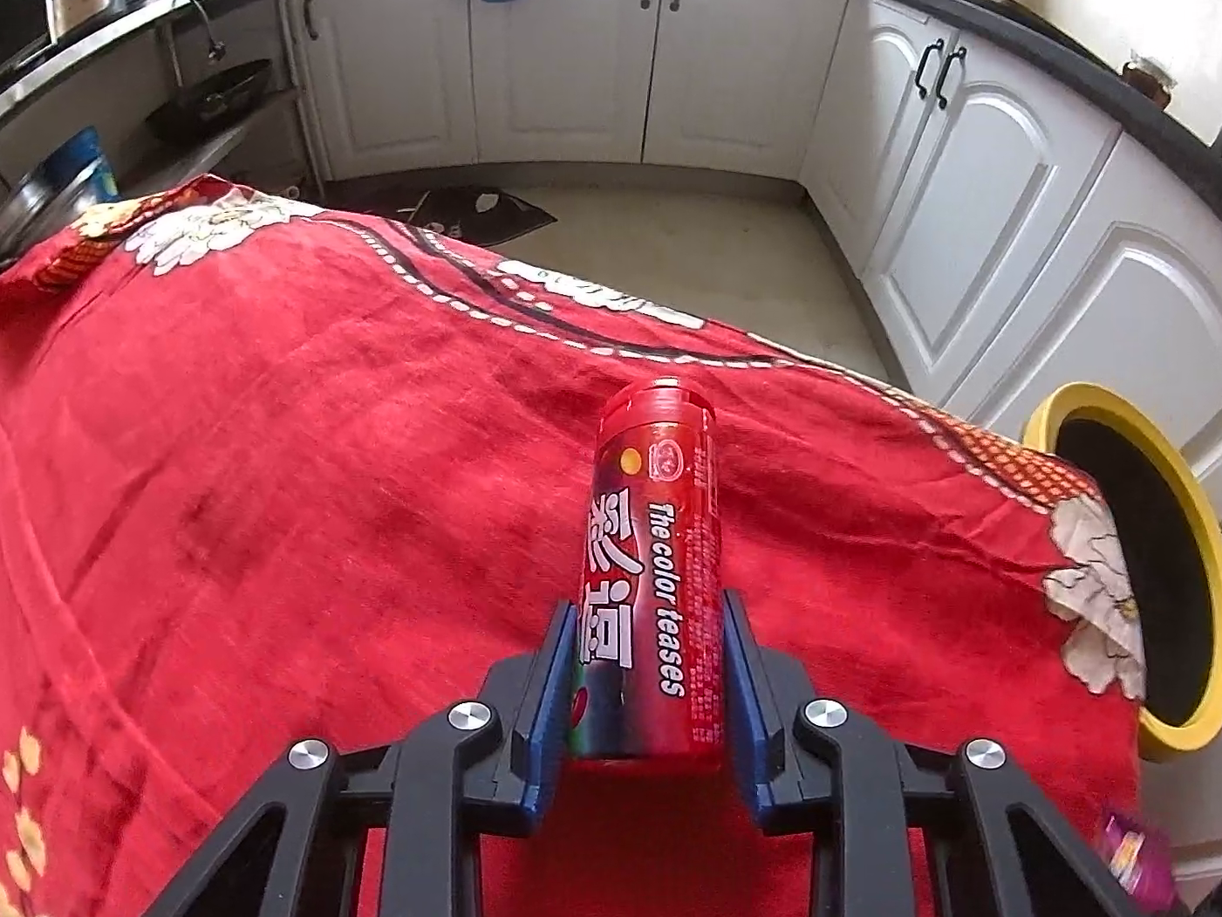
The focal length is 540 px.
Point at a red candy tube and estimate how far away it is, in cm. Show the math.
Location: (652, 525)
Opposite edges: (583, 567), (720, 567)
Size in the image = 720 − 583 = 137 px
Actual size ≈ 2.8 cm
Distance = focal length × actual size ÷ size in the image = 540 × 2.8 ÷ 137 = 11.0 cm
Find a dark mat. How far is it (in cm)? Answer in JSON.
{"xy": [482, 211], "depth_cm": 114.1}
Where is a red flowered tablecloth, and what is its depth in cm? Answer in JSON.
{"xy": [292, 456], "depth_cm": 13.0}
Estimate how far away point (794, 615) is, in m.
0.130
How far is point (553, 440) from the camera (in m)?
0.151
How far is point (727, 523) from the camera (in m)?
0.147
